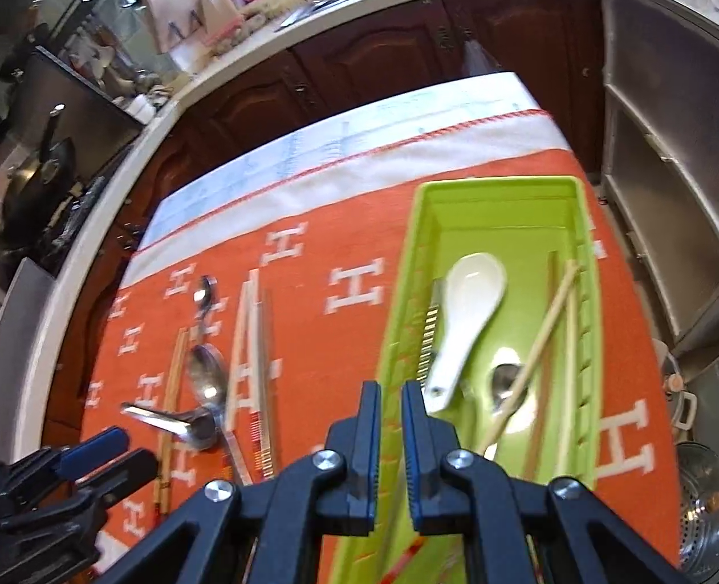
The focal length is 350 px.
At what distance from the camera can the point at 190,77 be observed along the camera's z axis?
849 millimetres

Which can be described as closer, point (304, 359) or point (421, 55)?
point (304, 359)

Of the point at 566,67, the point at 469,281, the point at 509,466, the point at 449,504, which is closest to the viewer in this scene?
the point at 449,504

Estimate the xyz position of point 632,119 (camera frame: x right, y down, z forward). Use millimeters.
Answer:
(592, -392, 524)

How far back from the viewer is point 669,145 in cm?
41.5

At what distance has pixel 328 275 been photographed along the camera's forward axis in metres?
0.303

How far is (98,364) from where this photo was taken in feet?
1.395

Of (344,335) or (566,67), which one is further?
(566,67)

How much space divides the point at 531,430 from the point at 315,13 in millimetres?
905

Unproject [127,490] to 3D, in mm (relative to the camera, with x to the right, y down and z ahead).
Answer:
(-120, 98, 126)

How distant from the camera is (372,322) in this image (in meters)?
0.260

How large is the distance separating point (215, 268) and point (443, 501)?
0.379 metres

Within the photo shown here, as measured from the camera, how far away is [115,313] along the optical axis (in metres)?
0.468

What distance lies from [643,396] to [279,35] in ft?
2.928

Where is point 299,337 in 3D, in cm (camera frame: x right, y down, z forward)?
(-5.0, 3.7, 28.2)

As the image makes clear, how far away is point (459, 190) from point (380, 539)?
24.0 centimetres

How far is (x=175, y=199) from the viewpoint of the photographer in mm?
581

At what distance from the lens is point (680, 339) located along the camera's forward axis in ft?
1.688

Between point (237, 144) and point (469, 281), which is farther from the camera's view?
point (237, 144)

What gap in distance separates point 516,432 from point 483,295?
88 mm

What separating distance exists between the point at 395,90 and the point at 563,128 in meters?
0.478

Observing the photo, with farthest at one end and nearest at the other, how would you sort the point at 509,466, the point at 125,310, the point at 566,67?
the point at 566,67, the point at 125,310, the point at 509,466

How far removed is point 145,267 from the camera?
0.487 meters
